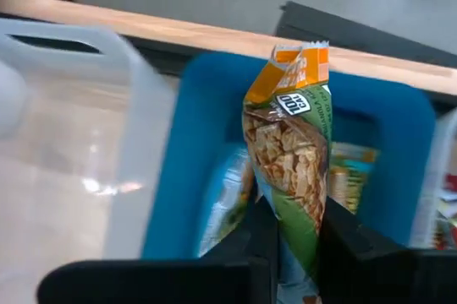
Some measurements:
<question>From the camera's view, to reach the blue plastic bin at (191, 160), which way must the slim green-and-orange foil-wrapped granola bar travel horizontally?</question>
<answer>left</answer>
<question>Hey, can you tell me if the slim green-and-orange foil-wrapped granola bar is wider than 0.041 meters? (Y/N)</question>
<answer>N</answer>
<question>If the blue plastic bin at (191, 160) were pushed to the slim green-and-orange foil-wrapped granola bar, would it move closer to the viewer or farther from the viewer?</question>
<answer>closer</answer>
